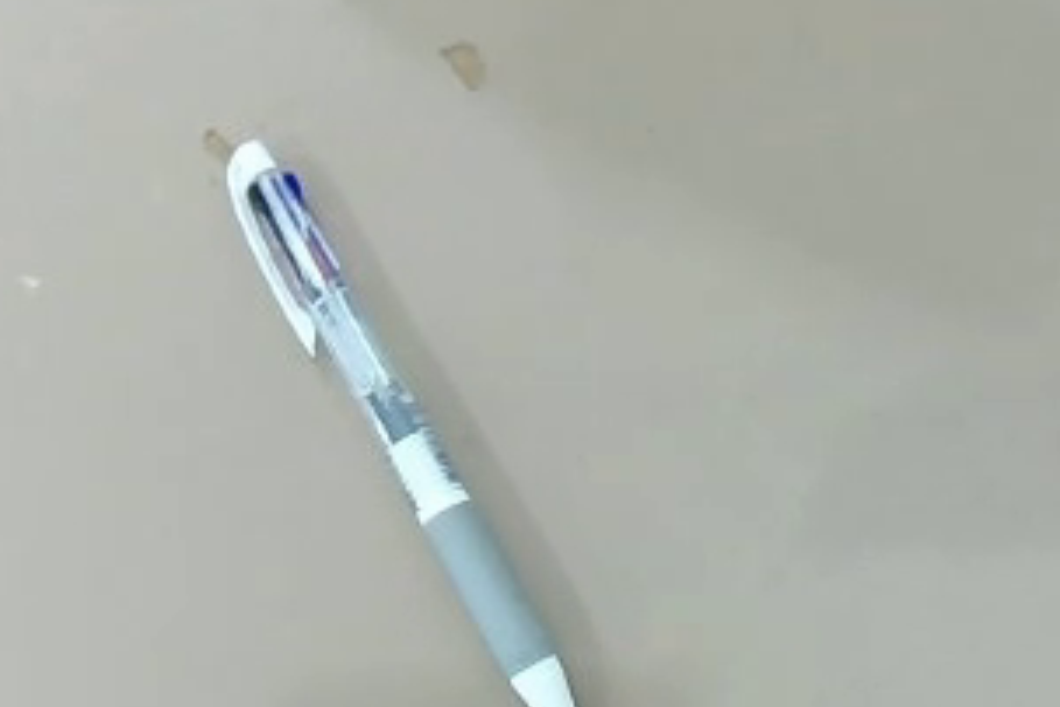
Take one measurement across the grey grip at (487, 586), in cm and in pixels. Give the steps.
True size ≈ 3.3 cm
Edges: (447, 513), (529, 664)
Size in the image = √((529 - 447)² + (664 - 513)²) = 172 px
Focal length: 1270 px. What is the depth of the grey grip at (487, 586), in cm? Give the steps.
Depth = focal length × true size / size in the image = 1270 × 3.3 / 172 = 24.4 cm
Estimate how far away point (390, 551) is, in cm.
25.5
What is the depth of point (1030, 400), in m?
0.24
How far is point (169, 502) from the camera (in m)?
0.26
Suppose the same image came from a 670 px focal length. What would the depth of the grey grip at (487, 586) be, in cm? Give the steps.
Depth = focal length × true size / size in the image = 670 × 3.3 / 172 = 12.9 cm
